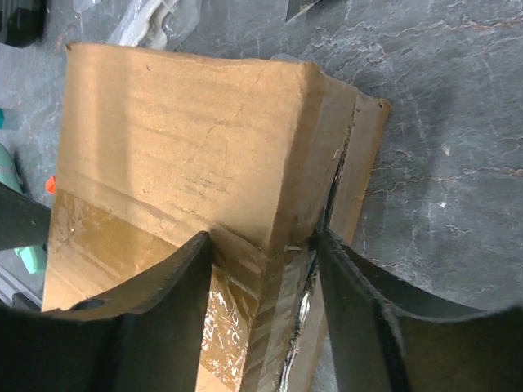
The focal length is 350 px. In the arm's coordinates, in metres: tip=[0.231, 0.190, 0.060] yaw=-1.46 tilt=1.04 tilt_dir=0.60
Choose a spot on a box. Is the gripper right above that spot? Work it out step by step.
Box: at (194, 122)
Spot straight below the gripper: (265, 236)
Gap right in the image ≈ -0.021 m
Gap up in the image ≈ 0.048 m
Image right, in the arm's axes = (cos(yaw), sin(yaw)) = (cos(-1.46), sin(-1.46)) = (0.111, -0.994)
Image up, in the arm's axes = (-sin(yaw), cos(yaw)) = (0.994, 0.111)
Move = gap right × image right + gap up × image up = -0.021 × (0.111, -0.994) + 0.048 × (0.994, 0.111) = (0.045, 0.026) m
New position = tip + move = (0.231, 0.190) + (0.045, 0.026) = (0.276, 0.216) m
Distance to move = √(0.045² + 0.026²) = 0.052 m
Lined up (within 0.02 m)? 0.052 ≥ 0.02, so no
